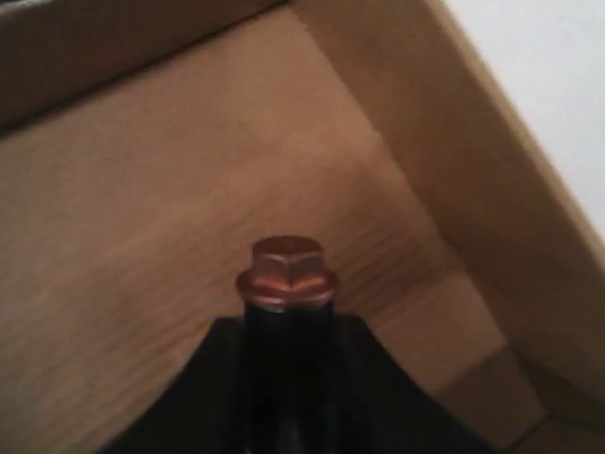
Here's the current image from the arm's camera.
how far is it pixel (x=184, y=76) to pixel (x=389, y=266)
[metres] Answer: 0.079 m
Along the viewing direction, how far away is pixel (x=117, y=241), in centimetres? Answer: 14.7 cm
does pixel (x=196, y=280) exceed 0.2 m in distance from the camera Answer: Nope
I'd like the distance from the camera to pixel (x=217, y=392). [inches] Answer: 3.4 in
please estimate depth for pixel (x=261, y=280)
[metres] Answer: 0.102 m
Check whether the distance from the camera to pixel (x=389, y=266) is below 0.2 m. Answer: Yep
